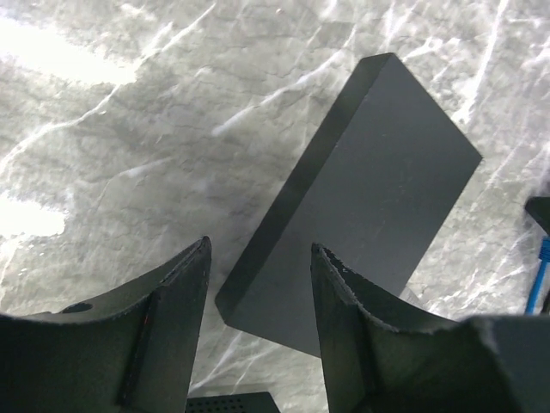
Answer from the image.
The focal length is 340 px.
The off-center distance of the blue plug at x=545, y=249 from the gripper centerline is 9.9 in right.
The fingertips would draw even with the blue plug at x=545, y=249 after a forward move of 3.4 in.
